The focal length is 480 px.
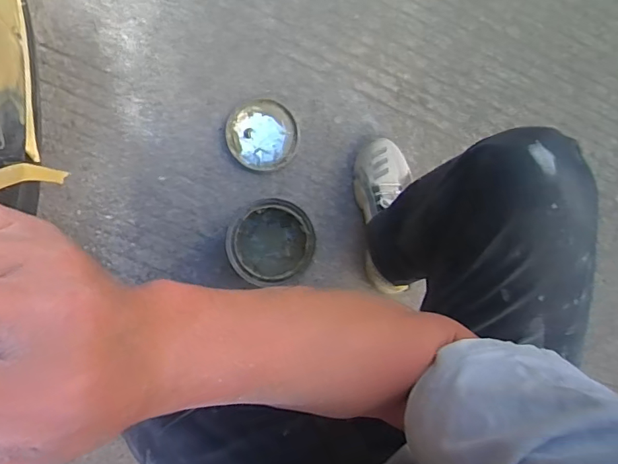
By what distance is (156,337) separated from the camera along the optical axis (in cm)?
20.3

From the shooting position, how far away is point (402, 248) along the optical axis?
0.637 metres

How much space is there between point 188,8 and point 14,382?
2.507 feet

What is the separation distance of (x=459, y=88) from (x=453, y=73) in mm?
30

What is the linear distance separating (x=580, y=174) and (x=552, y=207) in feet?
0.113

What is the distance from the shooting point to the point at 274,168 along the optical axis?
800 mm

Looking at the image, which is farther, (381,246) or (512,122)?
(512,122)

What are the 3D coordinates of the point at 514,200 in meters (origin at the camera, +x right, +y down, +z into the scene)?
(0.168, -0.026, 0.394)

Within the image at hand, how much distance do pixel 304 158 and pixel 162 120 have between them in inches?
9.54

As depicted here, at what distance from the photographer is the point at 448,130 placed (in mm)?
850

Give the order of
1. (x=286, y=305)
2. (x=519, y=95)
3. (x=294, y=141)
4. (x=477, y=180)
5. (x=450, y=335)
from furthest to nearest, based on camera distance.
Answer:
(x=519, y=95) > (x=294, y=141) > (x=477, y=180) > (x=450, y=335) > (x=286, y=305)

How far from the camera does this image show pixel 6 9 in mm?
371

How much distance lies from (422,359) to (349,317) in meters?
0.059

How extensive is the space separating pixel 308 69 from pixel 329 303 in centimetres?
59.1

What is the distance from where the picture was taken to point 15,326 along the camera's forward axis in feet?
0.462

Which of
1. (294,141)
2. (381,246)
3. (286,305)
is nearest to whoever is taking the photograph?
(286,305)

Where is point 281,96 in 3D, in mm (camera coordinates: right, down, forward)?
(-47, -230, 814)

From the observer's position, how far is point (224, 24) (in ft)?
2.572

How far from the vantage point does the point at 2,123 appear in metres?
0.340

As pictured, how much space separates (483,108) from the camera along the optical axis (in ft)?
2.797

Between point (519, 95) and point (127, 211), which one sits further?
point (519, 95)

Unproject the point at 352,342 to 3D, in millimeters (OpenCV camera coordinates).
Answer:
(27, 69, 299)
